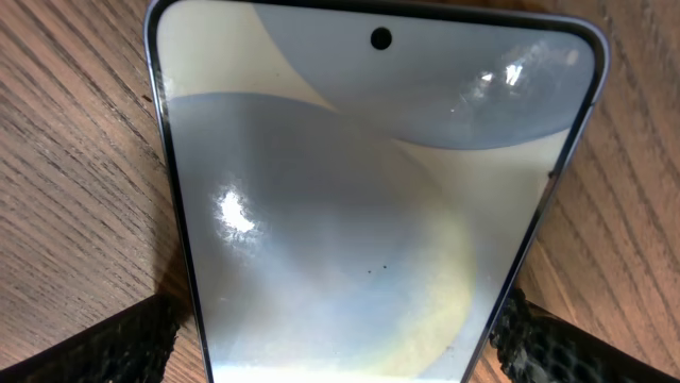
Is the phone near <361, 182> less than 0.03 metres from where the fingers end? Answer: No
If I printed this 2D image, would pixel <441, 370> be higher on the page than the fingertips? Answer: No
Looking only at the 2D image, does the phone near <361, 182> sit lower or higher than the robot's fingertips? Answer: Higher
